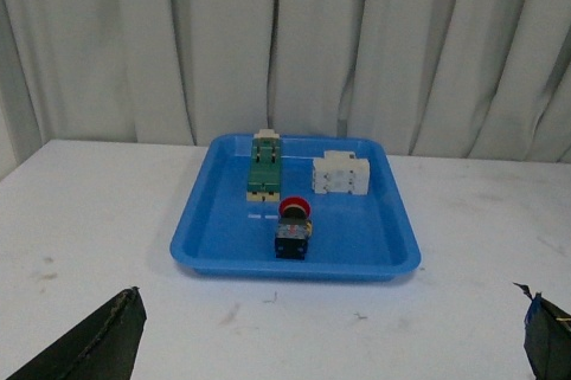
In the pointing direction, the distance still to close between the jaws and the tray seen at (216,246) is 14 in.
For alignment with the tray, the direction of travel is left.
Along the gripper's pointing direction, the button lies ahead of the fingertips by 14 in.
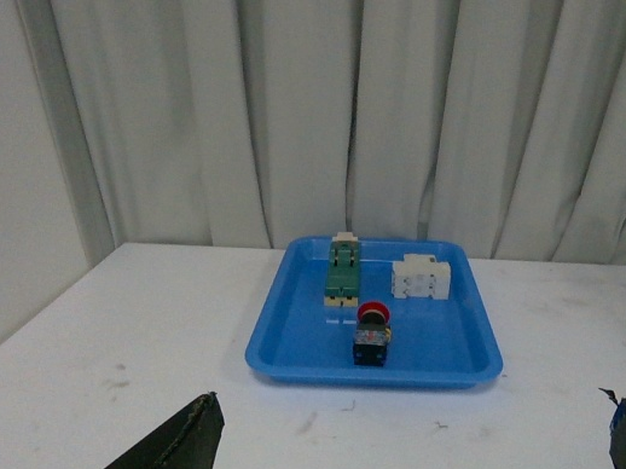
In the pointing direction, the distance still to close between the jaws and the button seen at (370,334) is 14 in.
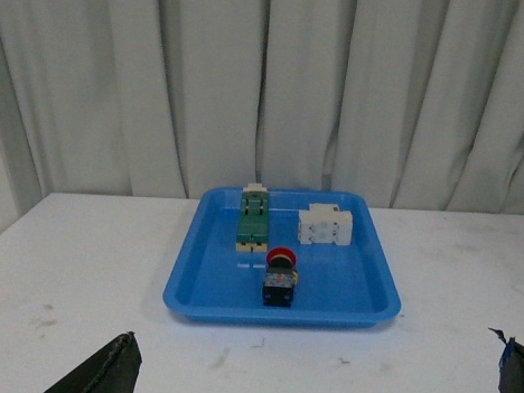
In the pointing direction, the distance still to close between the jaws and the button is 14 in.
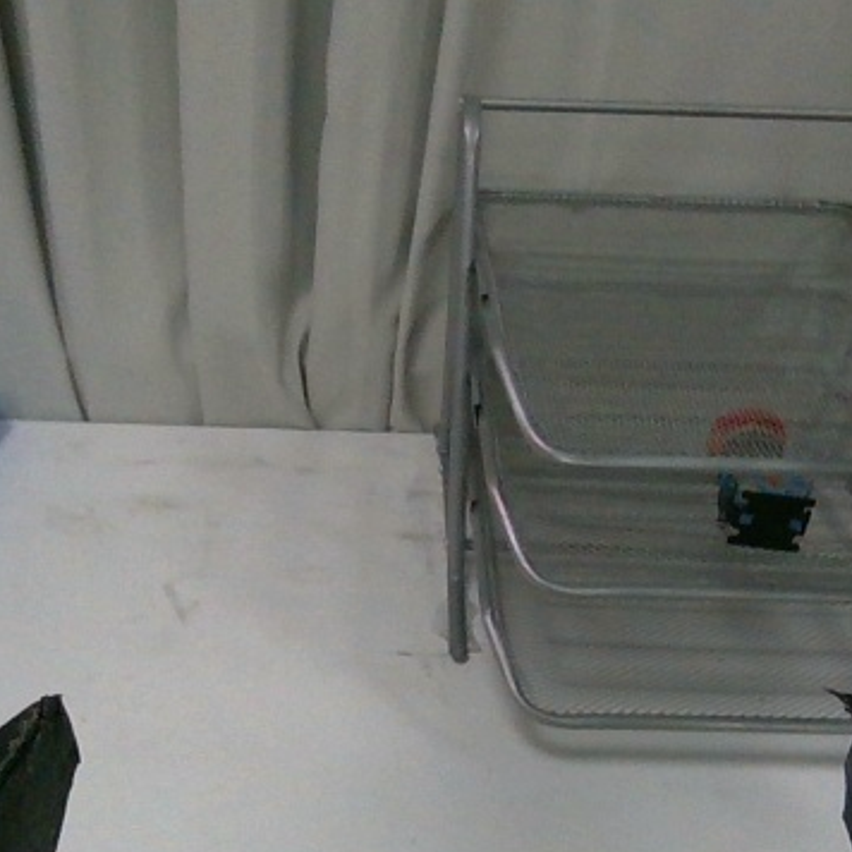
In the pointing direction, the distance still to close between the jaws and the rack seen at (463,400) is 15 in.
